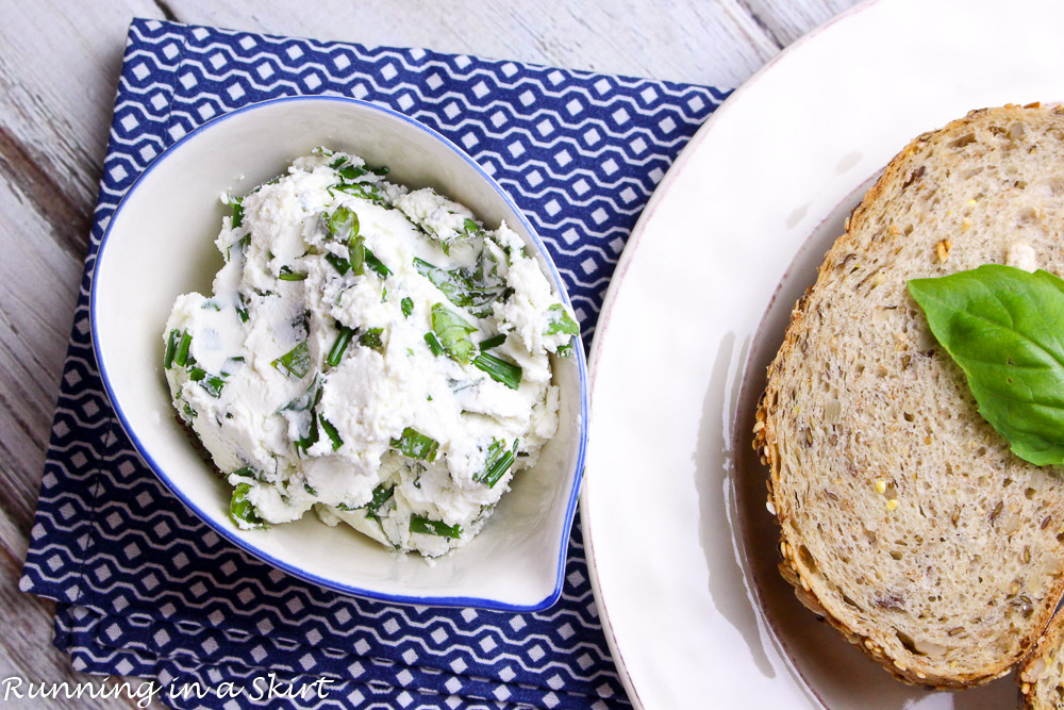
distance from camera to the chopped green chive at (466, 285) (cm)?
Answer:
26.4
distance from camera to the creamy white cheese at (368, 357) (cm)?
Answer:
24.9
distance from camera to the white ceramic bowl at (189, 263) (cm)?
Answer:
28.0
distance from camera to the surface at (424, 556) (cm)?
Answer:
27.5
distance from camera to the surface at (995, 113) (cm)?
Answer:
30.5
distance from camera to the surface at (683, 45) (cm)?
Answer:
33.0
